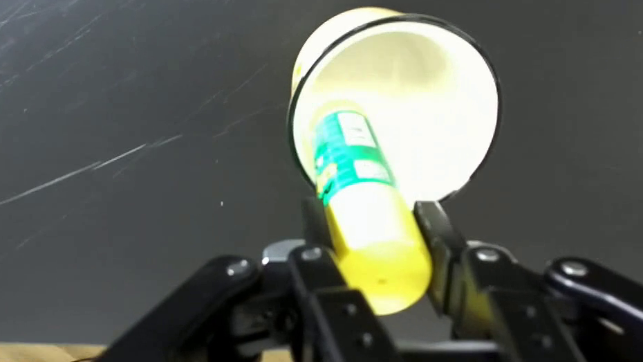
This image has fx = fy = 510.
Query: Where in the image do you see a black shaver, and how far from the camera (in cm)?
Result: I can't see the black shaver here.
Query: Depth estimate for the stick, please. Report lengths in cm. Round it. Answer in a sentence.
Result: The distance from the camera to the stick comes out to 16 cm.
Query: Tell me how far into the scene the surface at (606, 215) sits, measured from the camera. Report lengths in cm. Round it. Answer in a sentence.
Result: Measured from the camera, the surface at (606, 215) is 37 cm away.
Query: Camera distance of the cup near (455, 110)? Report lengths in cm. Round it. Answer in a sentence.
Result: The photo places the cup near (455, 110) at a depth of 27 cm.
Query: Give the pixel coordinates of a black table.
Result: (79, 98)
